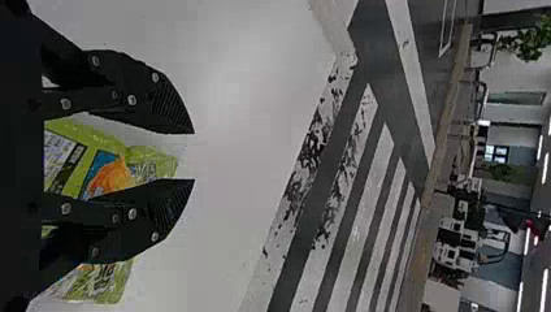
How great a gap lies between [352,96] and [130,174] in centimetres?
241.3

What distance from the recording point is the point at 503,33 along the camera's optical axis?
7757 mm

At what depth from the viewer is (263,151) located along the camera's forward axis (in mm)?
498

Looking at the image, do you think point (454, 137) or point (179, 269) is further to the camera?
point (454, 137)

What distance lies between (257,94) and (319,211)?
1940mm

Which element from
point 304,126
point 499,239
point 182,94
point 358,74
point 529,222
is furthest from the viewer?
point 499,239

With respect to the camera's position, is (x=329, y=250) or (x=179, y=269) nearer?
(x=179, y=269)

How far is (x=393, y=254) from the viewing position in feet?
14.737

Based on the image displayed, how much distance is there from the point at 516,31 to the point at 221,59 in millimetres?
10284

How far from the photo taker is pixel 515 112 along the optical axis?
11.900 meters

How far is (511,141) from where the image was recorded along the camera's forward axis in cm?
1225.0

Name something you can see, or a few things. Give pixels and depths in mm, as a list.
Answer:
- green bag (111, 169): 258 mm

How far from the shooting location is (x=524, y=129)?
12148 millimetres

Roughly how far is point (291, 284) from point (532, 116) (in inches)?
564.40

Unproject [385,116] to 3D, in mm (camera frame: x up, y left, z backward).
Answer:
(444, -1216, -3253)

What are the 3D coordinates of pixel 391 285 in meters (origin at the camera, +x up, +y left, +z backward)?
(-2.214, -1.894, -4.750)

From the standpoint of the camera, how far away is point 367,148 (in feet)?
9.619

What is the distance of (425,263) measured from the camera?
21.557ft
